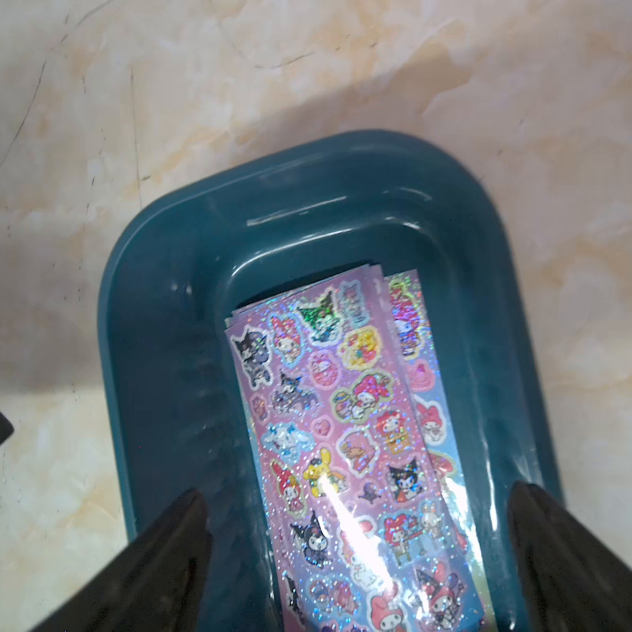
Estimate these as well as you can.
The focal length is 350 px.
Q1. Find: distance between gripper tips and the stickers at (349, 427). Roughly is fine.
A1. Roughly 3 inches.

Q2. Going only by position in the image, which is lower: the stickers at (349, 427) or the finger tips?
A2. The finger tips.

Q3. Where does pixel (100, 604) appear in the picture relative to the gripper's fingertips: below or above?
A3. Below.

